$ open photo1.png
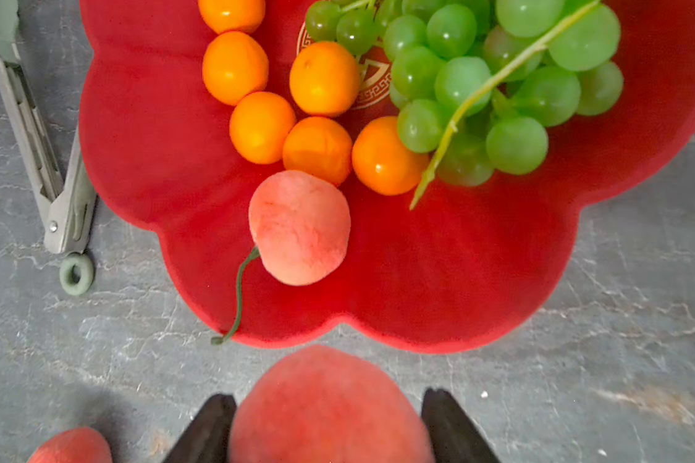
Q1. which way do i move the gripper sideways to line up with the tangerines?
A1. Left.

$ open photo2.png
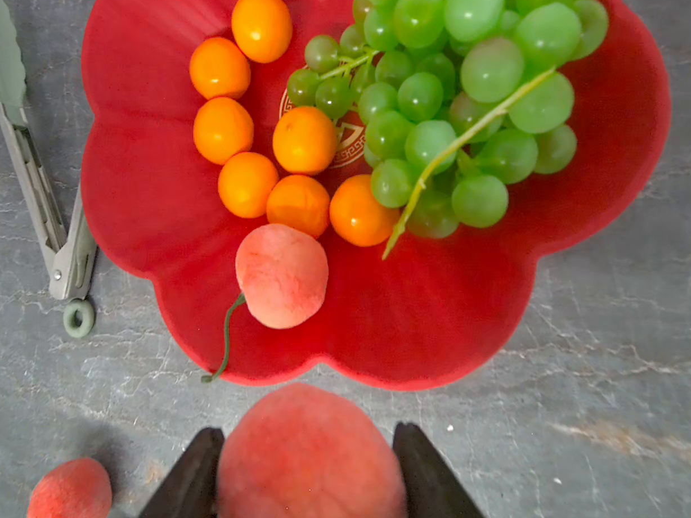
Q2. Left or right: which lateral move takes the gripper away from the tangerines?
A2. Right.

